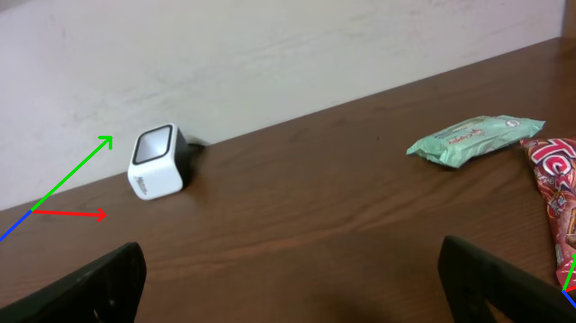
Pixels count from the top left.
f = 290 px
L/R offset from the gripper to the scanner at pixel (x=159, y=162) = Left: 20.5 cm.
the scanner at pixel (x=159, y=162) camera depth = 46.6 cm.
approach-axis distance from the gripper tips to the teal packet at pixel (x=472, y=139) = 23.9 cm.
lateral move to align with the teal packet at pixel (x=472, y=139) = Right: 21.1 cm.
